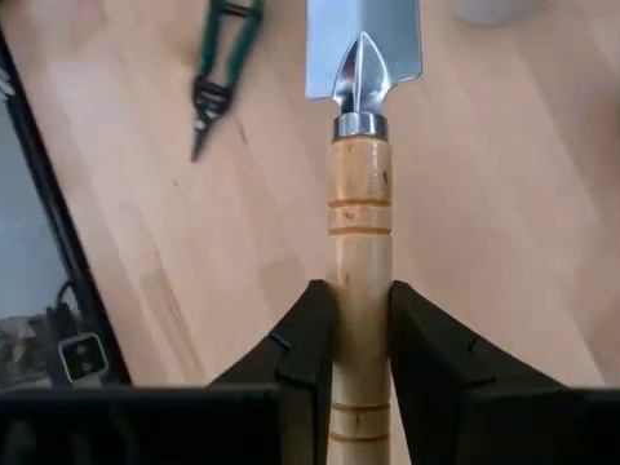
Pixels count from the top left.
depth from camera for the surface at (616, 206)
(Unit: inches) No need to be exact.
12 in from the camera.
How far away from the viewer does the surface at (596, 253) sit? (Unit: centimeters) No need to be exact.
The surface at (596, 253) sits about 30 cm away.
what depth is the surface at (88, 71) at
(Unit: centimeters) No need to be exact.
45 cm from the camera.
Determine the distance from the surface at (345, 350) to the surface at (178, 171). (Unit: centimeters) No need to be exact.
That's roughly 36 cm.
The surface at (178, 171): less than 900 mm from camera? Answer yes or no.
yes
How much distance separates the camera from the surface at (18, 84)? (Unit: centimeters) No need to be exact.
About 49 cm.
